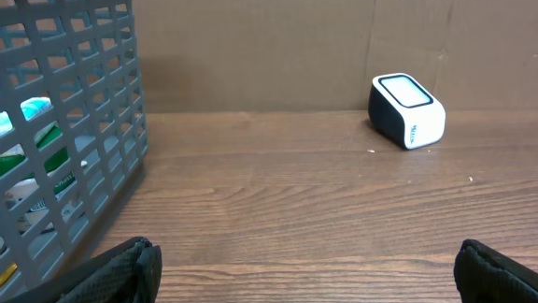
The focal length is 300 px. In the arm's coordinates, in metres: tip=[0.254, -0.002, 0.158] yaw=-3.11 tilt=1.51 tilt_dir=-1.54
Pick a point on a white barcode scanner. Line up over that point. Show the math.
White barcode scanner: pixel (407, 114)
Where the gripper would land: below the image
Error right in the image ~ 0.171 m
Error up in the image ~ 0.366 m
Image right, in the arm's axes = (cos(yaw), sin(yaw)) = (cos(-3.11), sin(-3.11)) = (-1.000, -0.032)
Image up, in the arm's axes = (-sin(yaw), cos(yaw)) = (0.032, -1.000)
Move = error right * image right + error up * image up = 0.171 * (-1.000, -0.032) + 0.366 * (0.032, -1.000) = (-0.159, -0.371) m
Target = tip + move = (0.254, -0.002) + (-0.159, -0.371) = (0.095, -0.373) m
Length of the move = sqrt((-0.159)**2 + (-0.371)**2) = 0.404 m
Lined up before moving (within 0.02 m)? 0.404 >= 0.02, so no
